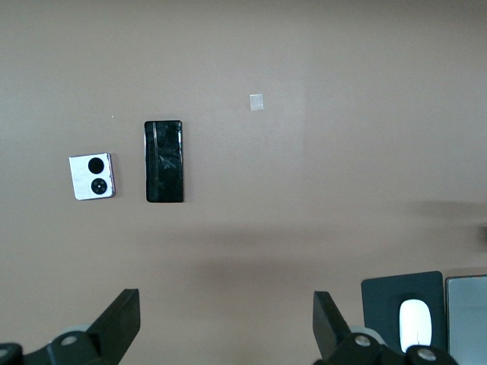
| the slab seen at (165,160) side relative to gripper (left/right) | Left |
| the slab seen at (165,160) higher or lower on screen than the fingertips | Higher |
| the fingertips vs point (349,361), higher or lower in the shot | Higher |
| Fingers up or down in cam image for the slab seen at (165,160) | Up |
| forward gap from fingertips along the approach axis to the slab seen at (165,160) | 410 mm |
